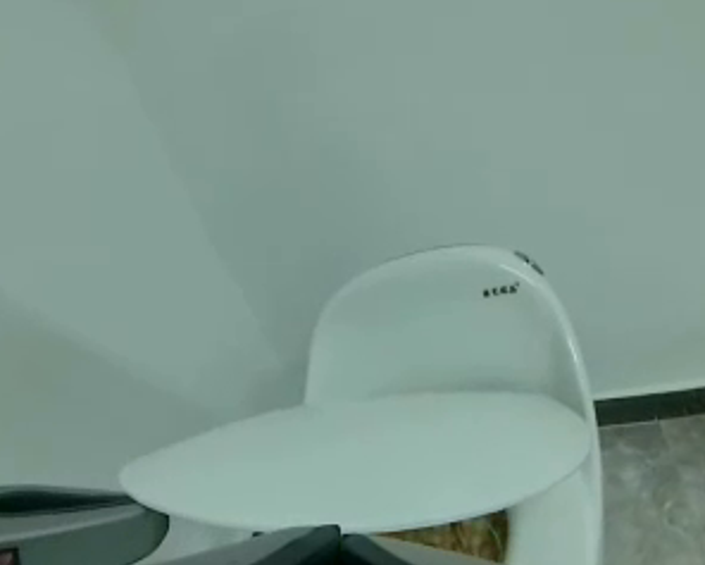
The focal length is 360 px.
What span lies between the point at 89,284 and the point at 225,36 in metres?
0.575

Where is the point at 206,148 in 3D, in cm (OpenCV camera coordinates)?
(-34.0, -32.4, 82.4)

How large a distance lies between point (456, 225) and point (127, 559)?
0.704 meters

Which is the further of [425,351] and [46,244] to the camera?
[46,244]

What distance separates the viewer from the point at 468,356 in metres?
0.448

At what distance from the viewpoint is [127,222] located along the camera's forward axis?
28.49 inches

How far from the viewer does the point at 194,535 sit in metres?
0.604

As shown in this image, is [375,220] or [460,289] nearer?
[460,289]

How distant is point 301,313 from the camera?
0.925 meters

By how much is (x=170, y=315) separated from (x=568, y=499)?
79.4 cm

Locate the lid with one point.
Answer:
(358, 454)

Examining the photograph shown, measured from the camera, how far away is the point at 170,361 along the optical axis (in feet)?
2.369

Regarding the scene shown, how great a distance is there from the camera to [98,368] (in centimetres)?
58.5

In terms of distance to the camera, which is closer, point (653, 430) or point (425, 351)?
point (425, 351)

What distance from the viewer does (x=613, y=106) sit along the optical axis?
521 mm

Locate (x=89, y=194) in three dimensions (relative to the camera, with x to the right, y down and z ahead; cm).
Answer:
(-53.5, -20.3, 65.9)

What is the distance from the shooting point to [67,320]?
56.2 cm

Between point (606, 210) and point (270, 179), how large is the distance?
2.223 ft
